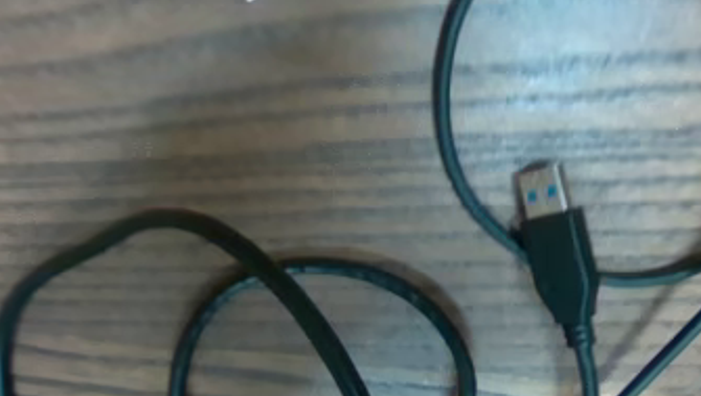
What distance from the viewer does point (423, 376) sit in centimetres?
19.4

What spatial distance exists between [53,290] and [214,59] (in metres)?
0.077

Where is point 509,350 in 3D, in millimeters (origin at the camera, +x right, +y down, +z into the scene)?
(46, 44, 190)

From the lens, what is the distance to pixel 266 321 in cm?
19.3

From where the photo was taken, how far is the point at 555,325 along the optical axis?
0.617 feet

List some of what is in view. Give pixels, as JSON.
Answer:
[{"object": "cables", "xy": [294, 288]}]

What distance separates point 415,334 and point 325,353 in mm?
26

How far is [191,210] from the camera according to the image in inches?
7.43

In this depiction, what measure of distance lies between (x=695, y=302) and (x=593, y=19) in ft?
0.280

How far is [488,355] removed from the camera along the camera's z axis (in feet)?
0.627

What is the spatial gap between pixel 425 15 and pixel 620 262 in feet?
0.282

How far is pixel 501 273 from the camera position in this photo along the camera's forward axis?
0.186 m

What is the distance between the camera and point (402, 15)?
0.175 metres

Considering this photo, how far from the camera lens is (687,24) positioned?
0.170 m

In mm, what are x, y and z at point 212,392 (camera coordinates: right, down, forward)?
(-39, 56, 199)
